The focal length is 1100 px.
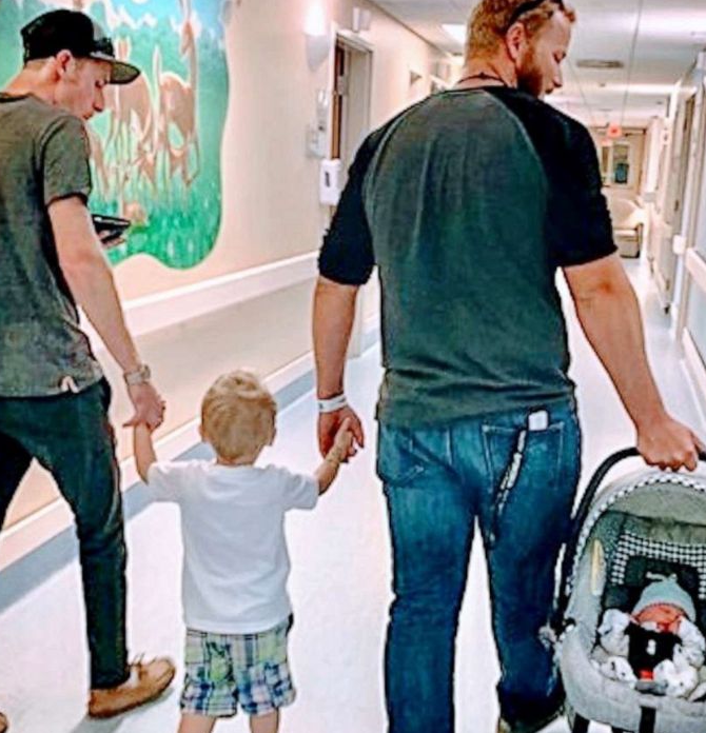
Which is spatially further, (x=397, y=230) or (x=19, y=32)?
(x=19, y=32)

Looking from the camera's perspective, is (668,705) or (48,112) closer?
(668,705)

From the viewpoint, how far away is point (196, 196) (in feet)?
13.9

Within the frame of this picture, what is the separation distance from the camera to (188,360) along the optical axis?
432 cm

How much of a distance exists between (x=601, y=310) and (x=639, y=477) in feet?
1.06

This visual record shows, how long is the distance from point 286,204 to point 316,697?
3308 mm

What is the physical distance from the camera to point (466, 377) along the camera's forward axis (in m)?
1.85

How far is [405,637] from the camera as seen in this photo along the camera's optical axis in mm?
1979

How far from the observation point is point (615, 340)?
71.2 inches

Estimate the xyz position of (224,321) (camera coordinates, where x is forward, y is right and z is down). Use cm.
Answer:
(475, -55, -19)

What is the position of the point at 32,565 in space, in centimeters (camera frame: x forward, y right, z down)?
(314, -92, 57)

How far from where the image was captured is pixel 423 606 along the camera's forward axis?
196cm

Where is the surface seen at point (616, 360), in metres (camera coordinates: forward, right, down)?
(1.82, 0.44, -0.01)

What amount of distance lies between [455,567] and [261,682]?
432 millimetres

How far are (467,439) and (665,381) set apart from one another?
542 centimetres

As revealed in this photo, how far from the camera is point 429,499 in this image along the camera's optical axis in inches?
75.3

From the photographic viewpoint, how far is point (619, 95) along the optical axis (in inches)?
523

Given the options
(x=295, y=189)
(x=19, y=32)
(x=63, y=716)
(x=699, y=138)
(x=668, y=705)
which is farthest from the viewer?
(x=699, y=138)

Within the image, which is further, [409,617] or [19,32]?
[19,32]

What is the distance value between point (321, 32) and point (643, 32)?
2842 millimetres

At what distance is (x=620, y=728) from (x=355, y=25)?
5.31 metres

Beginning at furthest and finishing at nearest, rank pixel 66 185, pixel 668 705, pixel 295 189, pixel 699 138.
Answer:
1. pixel 699 138
2. pixel 295 189
3. pixel 66 185
4. pixel 668 705

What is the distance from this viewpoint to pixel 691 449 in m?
1.80
